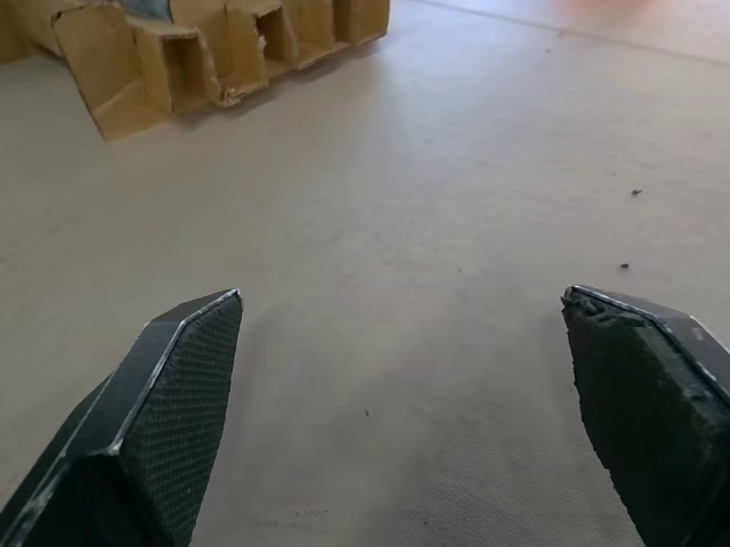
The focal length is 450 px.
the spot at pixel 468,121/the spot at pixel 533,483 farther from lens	The spot at pixel 468,121
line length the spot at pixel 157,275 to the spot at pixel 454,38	21.0 cm
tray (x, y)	171,63
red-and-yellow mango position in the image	Not in this picture
